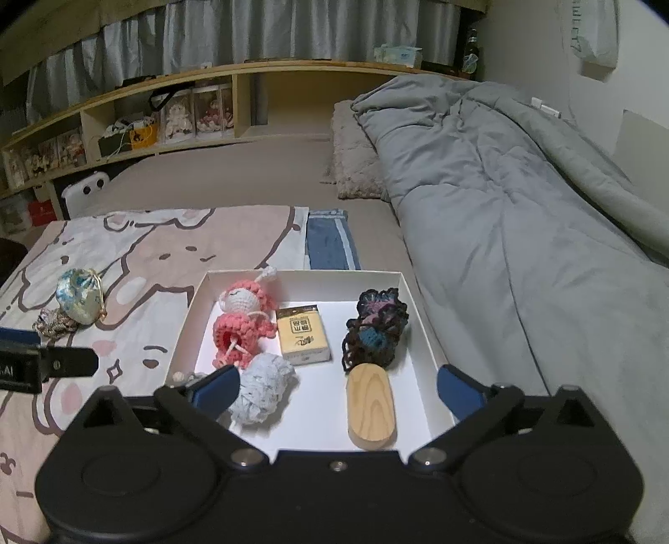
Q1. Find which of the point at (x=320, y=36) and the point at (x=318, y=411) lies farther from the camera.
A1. the point at (x=320, y=36)

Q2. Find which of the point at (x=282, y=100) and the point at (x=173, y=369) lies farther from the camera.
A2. the point at (x=282, y=100)

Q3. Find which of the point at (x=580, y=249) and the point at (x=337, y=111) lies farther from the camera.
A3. the point at (x=337, y=111)

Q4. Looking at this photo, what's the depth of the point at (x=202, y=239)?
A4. 21.3 inches

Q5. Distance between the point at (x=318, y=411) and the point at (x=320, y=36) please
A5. 53.9 inches

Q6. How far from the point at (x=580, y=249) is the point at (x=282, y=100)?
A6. 49.6 inches

